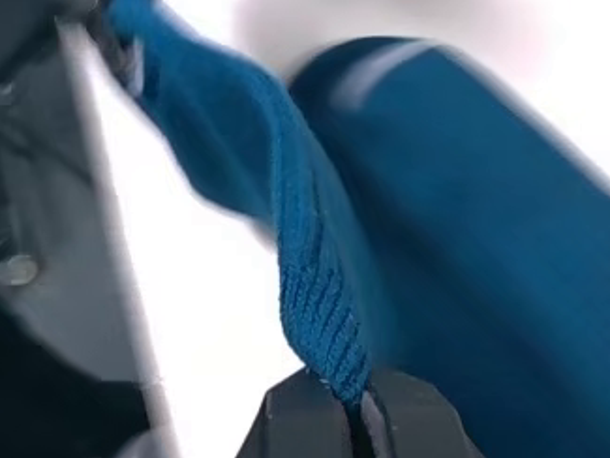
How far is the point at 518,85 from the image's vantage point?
0.22m

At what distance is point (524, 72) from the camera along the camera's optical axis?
0.22m

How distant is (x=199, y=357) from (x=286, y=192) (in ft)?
0.46

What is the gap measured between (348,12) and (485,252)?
0.410 ft

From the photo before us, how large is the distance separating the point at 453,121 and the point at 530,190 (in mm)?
34

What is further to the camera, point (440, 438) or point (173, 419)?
point (173, 419)

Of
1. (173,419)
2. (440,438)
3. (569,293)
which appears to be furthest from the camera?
(173,419)

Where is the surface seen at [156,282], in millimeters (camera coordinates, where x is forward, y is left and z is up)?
(265, 54, -20)

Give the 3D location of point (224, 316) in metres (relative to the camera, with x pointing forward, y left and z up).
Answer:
(0.239, 0.027, -0.029)

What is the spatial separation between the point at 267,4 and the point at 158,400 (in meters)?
0.17

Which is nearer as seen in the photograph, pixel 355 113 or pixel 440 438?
pixel 440 438

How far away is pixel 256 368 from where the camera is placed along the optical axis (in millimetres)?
221

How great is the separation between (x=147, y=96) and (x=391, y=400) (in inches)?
5.54

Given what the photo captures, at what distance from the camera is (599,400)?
156 millimetres

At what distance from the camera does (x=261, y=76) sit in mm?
145

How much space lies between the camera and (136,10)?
0.19 meters

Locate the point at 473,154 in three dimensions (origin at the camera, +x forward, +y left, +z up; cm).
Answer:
(20.9, -4.7, 2.0)

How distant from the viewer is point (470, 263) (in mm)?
193

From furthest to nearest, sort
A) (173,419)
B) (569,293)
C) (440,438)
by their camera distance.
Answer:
(173,419) → (569,293) → (440,438)

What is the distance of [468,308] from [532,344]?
2.1 cm

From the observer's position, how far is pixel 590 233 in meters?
0.18

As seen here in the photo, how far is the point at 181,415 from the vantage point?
0.23 m
